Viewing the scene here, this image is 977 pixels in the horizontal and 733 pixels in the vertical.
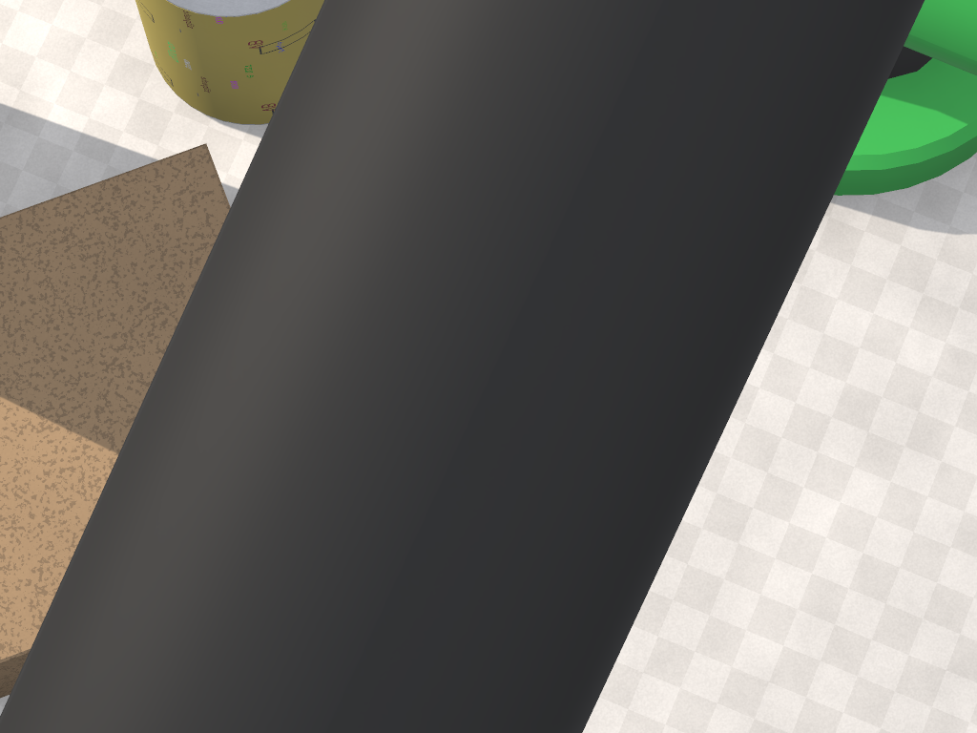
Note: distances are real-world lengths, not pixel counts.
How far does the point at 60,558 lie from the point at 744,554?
0.226 meters

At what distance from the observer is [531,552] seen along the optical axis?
410 millimetres

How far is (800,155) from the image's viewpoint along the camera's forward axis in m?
0.416

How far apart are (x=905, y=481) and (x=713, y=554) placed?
70mm

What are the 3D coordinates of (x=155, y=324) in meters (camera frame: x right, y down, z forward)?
(-0.107, -0.013, 0.939)

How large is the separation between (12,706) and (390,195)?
0.317 ft

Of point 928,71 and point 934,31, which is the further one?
point 928,71

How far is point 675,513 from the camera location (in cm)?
43.5

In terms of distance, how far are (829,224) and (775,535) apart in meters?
0.111

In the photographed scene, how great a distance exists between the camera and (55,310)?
0.940 metres

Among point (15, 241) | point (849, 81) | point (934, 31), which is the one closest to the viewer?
point (849, 81)

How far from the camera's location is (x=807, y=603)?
97.2 cm

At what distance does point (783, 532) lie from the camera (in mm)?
978

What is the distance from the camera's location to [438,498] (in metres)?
0.404

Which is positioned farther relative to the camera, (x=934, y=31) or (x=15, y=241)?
(x=15, y=241)

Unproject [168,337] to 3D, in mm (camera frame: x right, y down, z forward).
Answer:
(-102, -9, 938)

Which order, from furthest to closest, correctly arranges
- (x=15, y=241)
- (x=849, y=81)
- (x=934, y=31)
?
(x=15, y=241)
(x=934, y=31)
(x=849, y=81)

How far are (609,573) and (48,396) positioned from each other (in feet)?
1.757

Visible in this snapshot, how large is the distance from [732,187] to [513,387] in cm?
4.2

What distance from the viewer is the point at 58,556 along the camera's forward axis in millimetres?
919

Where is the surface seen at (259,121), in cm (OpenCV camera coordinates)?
(-7.9, -8.4, 100.6)

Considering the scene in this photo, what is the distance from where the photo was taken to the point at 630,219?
1.325 ft
